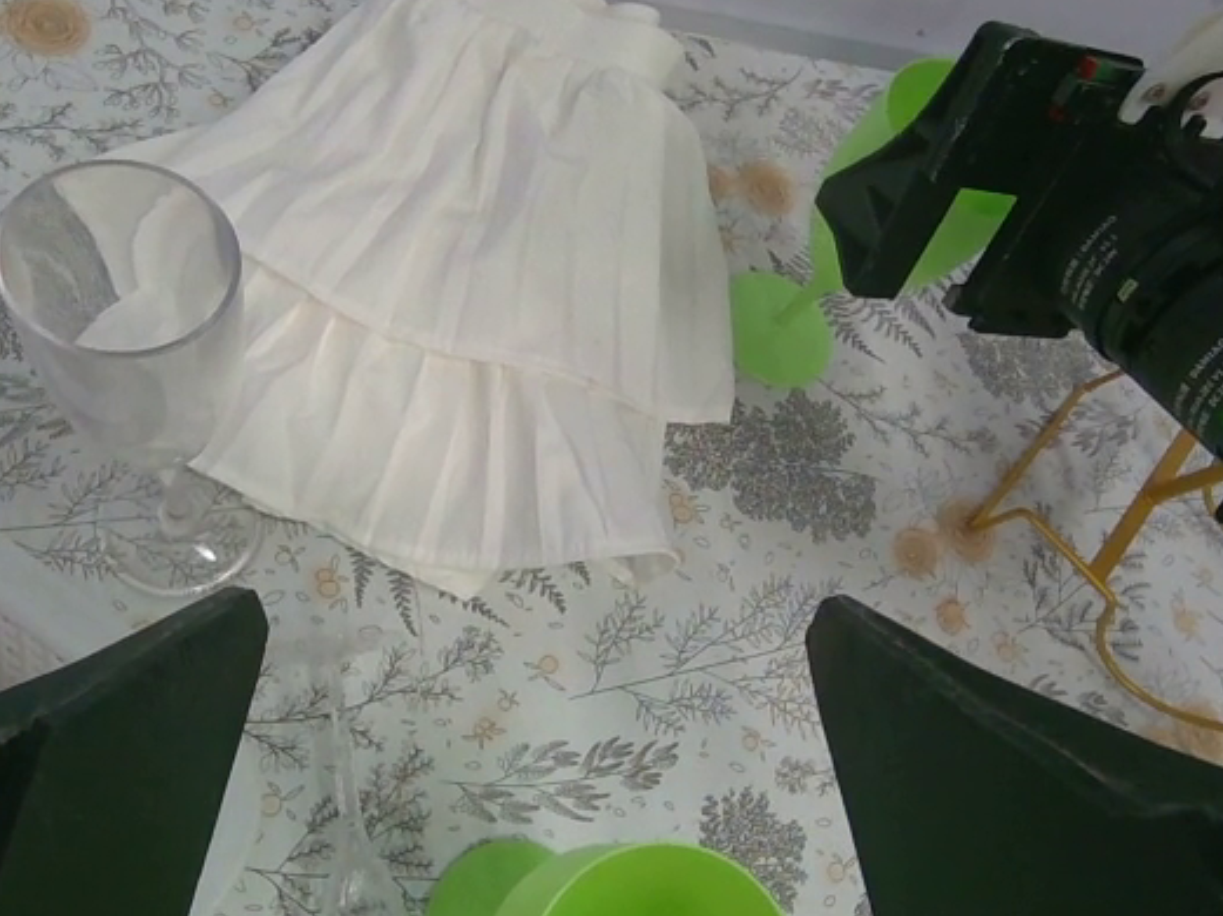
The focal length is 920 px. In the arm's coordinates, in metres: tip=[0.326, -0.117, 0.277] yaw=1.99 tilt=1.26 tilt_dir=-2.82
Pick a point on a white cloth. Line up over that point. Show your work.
White cloth: at (461, 191)
Where the gripper would land: (339, 759)
Error right in the picture ≈ 0.029 m
Error up in the picture ≈ 0.262 m
Picture right, in the arm's axes = (cos(yaw), sin(yaw)) = (cos(1.99), sin(1.99)) = (-0.407, 0.913)
Picture up, in the arm's axes = (-sin(yaw), cos(yaw)) = (-0.913, -0.407)
Move = error right × picture right + error up × picture up = 0.029 × (-0.407, 0.913) + 0.262 × (-0.913, -0.407) = (-0.251, -0.080) m
Goal = tip + move = (0.326, -0.117) + (-0.251, -0.080) = (0.075, -0.197) m
Length of the move = √((-0.251)² + (-0.080)²) = 0.263 m
Lined up to begin with (within 0.02 m)? 0.263 ≥ 0.02, so no
